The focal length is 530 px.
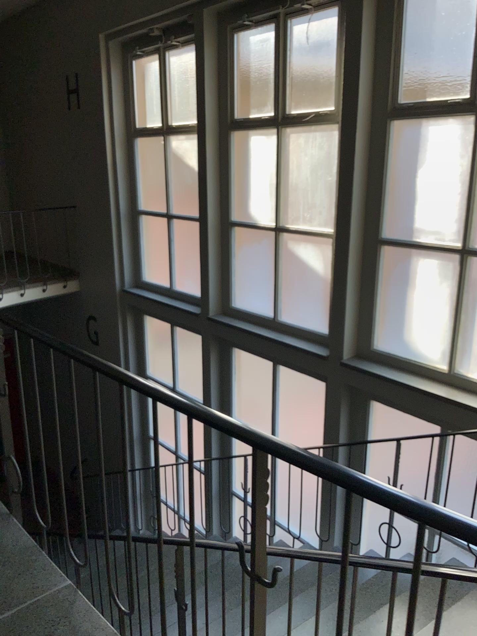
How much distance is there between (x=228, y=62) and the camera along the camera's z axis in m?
4.63

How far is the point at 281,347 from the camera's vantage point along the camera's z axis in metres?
4.65

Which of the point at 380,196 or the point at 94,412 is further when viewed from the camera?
the point at 380,196

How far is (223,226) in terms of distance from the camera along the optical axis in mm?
4953

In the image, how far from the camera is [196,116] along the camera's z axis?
16.1 feet

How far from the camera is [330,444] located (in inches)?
173

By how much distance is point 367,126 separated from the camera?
3625 millimetres

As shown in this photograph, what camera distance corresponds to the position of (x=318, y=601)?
6.35 feet

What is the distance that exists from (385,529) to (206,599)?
165 cm

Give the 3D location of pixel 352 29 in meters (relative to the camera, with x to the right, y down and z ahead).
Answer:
(0.74, -1.88, 3.49)

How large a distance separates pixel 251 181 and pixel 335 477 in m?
4.17

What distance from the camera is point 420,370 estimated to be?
3.72 meters

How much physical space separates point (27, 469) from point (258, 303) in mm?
3160

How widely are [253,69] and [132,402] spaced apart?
3.84 meters

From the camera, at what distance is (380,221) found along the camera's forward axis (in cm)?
378

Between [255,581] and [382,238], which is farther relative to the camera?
[382,238]

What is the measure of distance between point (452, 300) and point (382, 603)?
1.89m

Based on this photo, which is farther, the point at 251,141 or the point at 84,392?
the point at 251,141

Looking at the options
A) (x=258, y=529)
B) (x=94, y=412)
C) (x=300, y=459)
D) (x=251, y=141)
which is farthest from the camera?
(x=251, y=141)

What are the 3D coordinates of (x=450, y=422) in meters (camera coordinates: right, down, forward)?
(1.40, 0.71, 3.54)

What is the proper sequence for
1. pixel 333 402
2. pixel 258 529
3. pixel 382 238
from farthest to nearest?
pixel 333 402 > pixel 382 238 > pixel 258 529

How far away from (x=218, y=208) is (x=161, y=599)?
12.1ft

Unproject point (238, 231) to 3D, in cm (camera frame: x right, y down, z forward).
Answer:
(-1, -80, 500)
